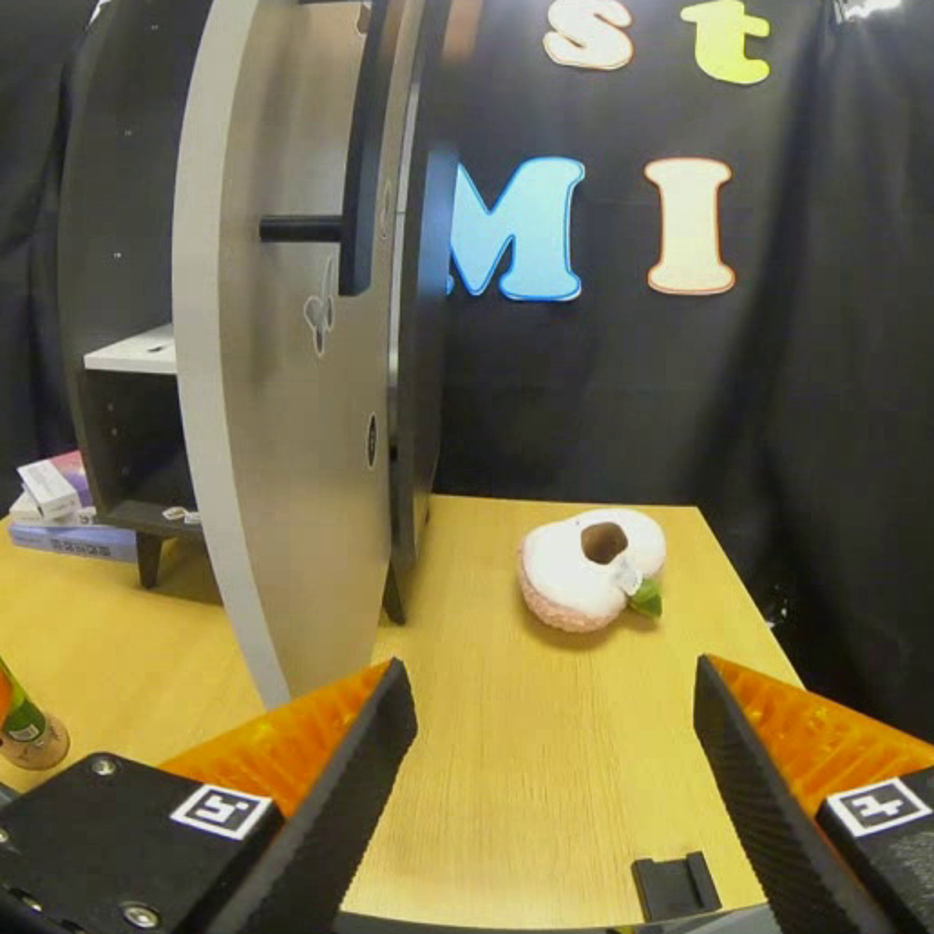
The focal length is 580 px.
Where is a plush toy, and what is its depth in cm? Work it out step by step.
Position in the image: (594, 552)
Edges: (520, 570), (659, 570)
Size in the image = 659 - 520 = 139 px
Real size ≈ 14.4 cm
Distance = focal length × real size / size in the image = 580 × 14.4 / 139 = 60.1 cm
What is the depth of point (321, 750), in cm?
9.6
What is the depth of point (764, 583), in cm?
97.5
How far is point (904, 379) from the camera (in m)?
0.71
